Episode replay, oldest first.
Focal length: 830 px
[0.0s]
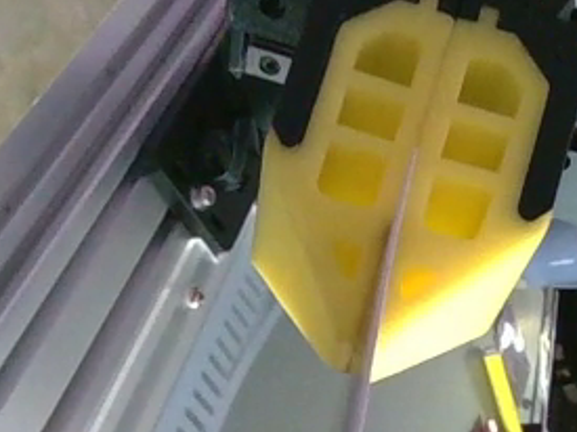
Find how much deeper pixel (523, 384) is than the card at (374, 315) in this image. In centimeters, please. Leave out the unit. 68.6
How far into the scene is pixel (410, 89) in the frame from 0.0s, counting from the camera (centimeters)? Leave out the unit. 14.3
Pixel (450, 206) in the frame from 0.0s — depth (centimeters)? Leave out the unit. 14.0
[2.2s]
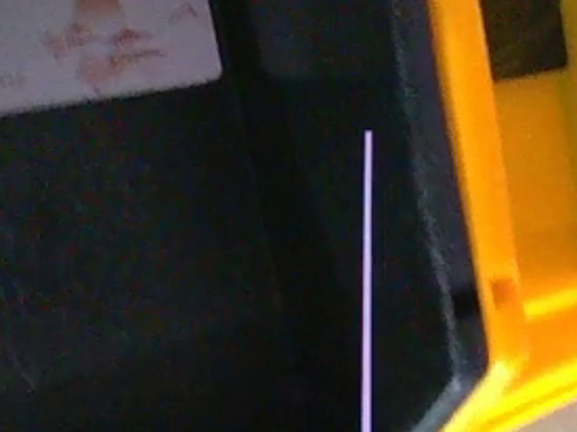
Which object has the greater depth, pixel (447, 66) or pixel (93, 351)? pixel (93, 351)
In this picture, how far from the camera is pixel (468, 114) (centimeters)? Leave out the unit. 17.0
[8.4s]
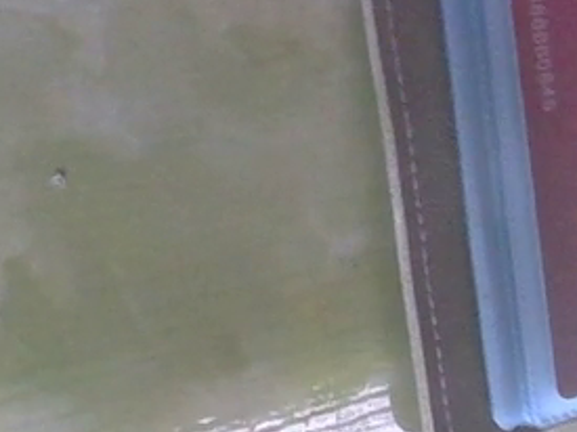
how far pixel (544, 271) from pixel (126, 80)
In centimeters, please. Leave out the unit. 7.8
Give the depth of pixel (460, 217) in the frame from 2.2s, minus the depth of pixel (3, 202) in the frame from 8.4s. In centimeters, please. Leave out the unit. 3.7
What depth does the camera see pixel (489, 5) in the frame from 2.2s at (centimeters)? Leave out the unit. 26.0
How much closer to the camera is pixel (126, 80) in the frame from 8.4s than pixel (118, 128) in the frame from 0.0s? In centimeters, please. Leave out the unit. 25.8
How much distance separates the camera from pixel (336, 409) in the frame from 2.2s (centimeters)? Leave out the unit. 21.7
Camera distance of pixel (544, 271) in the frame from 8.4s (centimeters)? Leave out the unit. 14.4
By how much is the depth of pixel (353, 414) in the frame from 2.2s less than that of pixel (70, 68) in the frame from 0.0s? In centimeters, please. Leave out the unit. 16.1
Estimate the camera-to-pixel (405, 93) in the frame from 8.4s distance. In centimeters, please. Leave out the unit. 14.1
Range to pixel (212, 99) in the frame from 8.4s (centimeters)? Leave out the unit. 13.8
